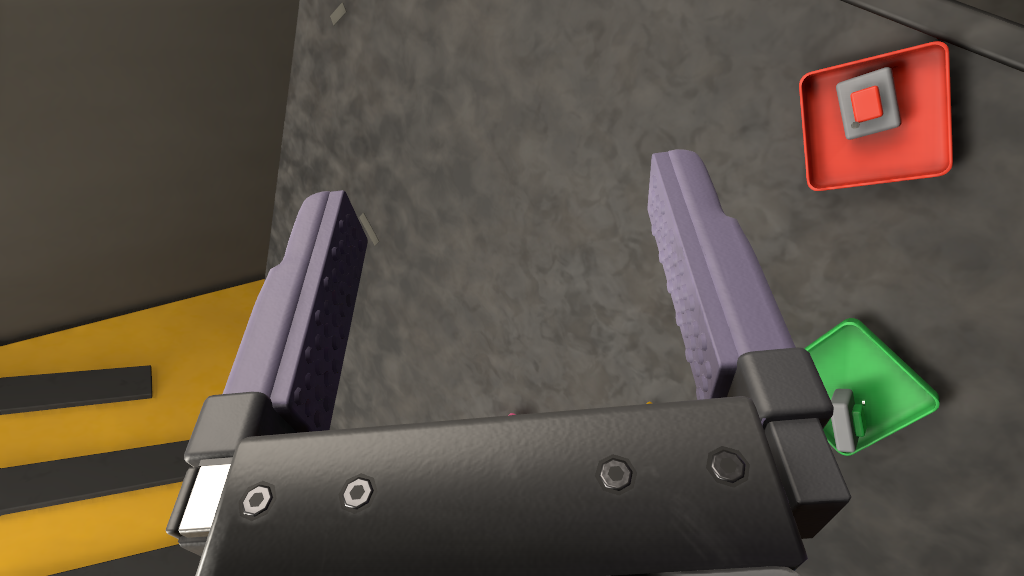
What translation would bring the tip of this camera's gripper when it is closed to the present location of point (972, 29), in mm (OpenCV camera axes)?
(358, -178, 293)

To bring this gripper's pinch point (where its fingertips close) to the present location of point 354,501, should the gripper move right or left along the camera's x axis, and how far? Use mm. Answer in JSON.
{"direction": "left", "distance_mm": 16}

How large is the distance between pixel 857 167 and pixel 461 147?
479mm

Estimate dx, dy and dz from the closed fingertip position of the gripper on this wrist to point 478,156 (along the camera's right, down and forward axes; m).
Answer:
(-0.043, -0.160, 0.625)

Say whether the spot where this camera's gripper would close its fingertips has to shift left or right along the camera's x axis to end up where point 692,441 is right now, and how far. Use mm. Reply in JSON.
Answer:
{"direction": "right", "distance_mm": 25}

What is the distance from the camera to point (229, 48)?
1.71 metres

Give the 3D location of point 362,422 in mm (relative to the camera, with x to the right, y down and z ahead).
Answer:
(-304, 273, 1111)

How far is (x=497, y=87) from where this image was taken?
70.5 cm

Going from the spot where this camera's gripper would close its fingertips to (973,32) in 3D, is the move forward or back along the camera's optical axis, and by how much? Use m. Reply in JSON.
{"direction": "forward", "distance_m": 0.293}

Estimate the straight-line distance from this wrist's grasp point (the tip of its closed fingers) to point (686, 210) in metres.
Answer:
0.04

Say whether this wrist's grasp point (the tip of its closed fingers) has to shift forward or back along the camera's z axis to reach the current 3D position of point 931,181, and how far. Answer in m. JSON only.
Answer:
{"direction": "forward", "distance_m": 0.335}

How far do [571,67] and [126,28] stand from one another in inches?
57.58

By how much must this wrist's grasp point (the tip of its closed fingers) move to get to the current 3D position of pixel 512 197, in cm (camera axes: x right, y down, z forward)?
(0.3, -10.1, 60.7)

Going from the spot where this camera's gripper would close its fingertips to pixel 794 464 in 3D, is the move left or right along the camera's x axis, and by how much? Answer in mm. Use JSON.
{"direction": "right", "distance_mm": 41}

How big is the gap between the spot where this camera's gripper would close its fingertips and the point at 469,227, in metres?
0.67

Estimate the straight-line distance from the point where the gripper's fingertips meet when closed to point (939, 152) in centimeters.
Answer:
49.2

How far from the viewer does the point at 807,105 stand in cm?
49.9

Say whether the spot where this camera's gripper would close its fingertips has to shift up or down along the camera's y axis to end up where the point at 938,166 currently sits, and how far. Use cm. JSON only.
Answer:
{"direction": "up", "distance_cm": 8.0}

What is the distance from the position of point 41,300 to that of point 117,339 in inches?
9.36

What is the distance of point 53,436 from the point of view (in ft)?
5.03
